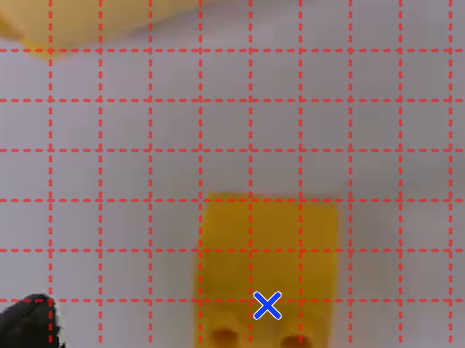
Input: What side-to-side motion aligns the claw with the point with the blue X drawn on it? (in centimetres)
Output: Probably 0.2 centimetres to the left.
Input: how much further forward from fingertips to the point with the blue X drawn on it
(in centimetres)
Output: Close to 1.0 centimetres.
